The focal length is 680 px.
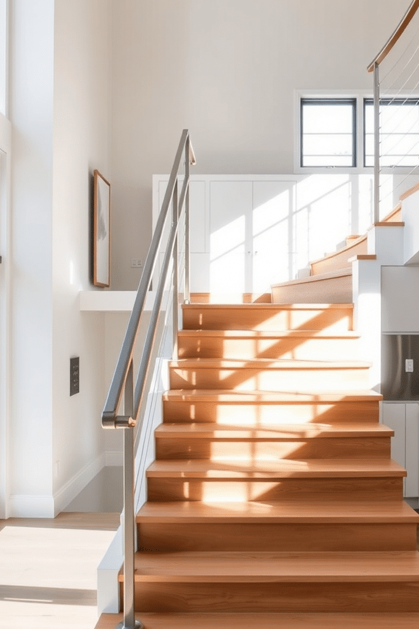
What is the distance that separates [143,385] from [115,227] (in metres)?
4.43

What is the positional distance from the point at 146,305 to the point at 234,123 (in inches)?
87.3

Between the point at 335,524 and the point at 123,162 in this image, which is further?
the point at 123,162

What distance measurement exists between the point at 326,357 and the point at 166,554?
1.65 metres

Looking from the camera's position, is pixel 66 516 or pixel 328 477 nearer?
pixel 328 477

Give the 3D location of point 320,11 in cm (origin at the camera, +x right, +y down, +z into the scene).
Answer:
(112, -306, 680)

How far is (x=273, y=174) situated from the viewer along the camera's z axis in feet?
22.2

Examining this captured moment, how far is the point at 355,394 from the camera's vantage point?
11.6ft

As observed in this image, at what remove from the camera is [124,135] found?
6.87 m

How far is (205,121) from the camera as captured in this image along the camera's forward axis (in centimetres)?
686

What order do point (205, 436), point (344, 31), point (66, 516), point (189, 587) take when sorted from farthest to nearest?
point (344, 31), point (66, 516), point (205, 436), point (189, 587)

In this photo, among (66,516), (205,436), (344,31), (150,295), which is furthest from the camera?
(344,31)

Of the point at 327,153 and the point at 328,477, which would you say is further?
the point at 327,153

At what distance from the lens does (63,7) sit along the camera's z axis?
15.9 feet

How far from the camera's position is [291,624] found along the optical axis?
2.53 metres

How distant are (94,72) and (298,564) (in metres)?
4.75

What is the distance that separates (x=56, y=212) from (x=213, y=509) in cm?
250

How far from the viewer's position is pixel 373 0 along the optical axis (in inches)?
267

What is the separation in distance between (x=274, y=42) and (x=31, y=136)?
3.32 meters

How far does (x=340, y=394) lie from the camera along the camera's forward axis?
3.53 metres

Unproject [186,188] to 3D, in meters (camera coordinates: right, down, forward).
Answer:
(-0.15, -0.81, 4.41)

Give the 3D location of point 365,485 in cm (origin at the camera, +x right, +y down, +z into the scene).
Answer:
(70, 77, 308)

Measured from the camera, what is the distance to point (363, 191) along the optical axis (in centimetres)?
645
